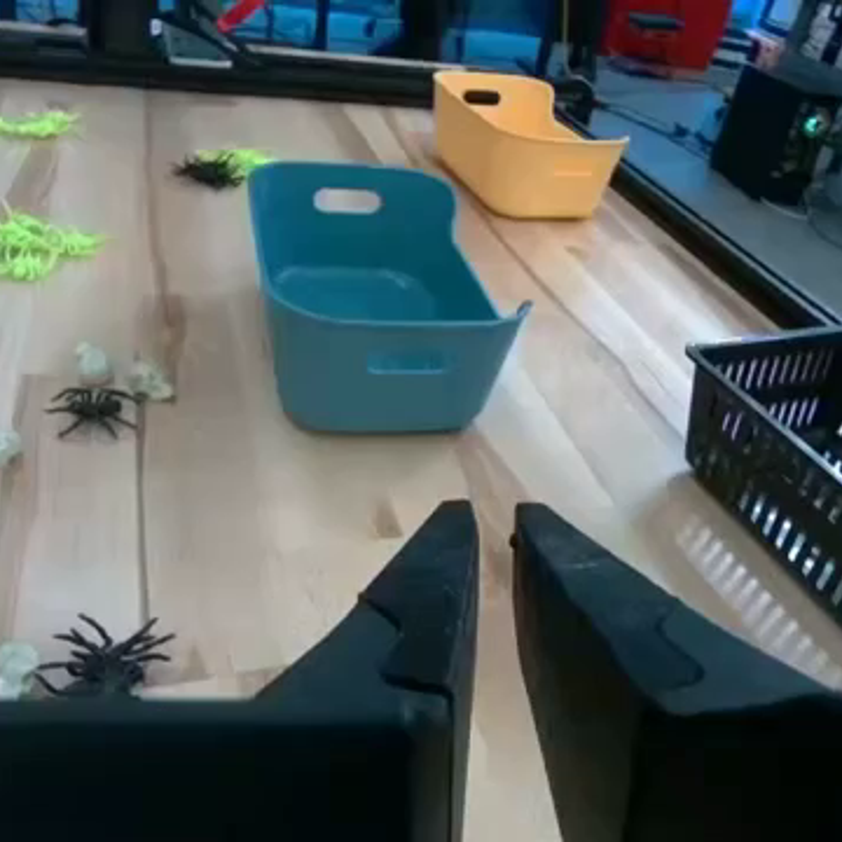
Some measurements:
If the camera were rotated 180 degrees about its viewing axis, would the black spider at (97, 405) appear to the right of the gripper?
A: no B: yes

B

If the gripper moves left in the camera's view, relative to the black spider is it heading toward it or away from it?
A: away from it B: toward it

B

